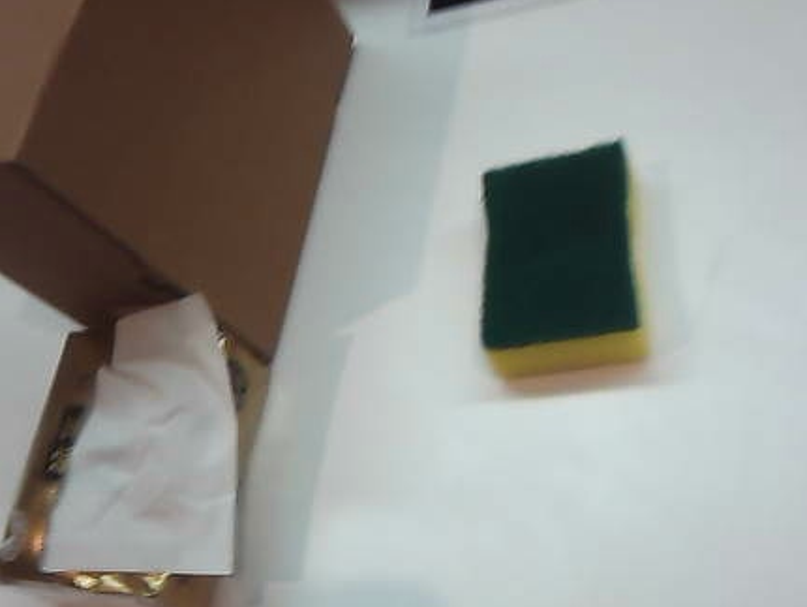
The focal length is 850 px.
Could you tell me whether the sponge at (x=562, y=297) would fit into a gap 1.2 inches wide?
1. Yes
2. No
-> 2.
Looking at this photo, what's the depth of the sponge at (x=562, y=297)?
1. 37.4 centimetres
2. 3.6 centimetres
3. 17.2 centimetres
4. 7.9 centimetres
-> 1.
